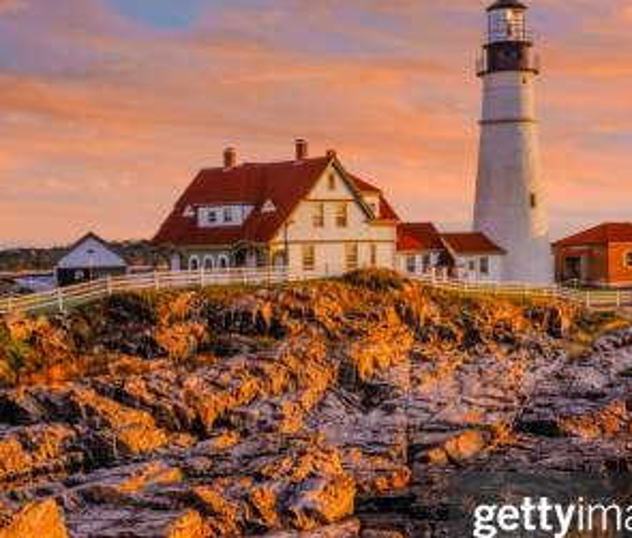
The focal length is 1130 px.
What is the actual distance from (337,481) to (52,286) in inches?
1142

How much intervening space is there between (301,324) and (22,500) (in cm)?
1998

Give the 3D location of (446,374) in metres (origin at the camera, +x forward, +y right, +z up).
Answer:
(41.71, 4.87, -3.91)

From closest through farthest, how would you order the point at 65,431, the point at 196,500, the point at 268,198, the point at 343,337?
1. the point at 196,500
2. the point at 65,431
3. the point at 343,337
4. the point at 268,198

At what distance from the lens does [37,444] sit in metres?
29.8

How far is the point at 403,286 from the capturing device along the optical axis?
163 feet

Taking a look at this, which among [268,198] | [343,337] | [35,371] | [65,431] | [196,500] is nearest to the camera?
[196,500]

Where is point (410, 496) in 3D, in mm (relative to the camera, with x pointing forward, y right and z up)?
(27902, 2366, -5695)

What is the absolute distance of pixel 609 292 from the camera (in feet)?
197

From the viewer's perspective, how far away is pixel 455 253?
2358 inches

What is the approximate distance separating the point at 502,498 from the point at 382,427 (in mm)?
7366

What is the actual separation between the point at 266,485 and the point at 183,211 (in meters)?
30.3

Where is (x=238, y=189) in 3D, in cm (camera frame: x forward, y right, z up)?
(5395, -366, 373)

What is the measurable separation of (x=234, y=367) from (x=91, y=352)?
5.07 metres

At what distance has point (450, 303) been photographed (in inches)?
1979

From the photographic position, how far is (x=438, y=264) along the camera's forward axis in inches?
2358

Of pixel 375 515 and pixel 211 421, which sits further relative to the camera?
pixel 211 421

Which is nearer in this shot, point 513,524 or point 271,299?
point 513,524

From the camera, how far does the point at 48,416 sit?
32.1 m

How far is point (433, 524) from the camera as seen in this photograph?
85.4 ft

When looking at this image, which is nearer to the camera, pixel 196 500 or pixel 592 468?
pixel 196 500

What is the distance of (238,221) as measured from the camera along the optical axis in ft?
174

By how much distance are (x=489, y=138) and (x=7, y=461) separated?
38.7m
